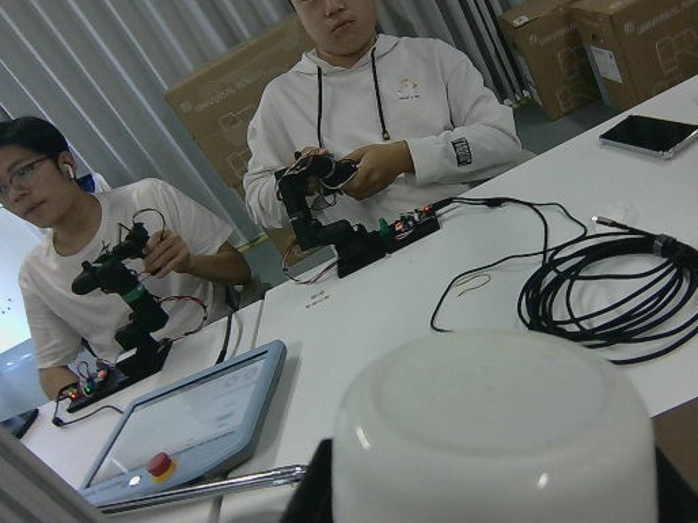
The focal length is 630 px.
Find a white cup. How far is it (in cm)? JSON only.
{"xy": [490, 447], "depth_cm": 10.5}
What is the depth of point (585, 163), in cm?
103.3
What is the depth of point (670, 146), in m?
0.937
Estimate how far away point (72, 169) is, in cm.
138.0
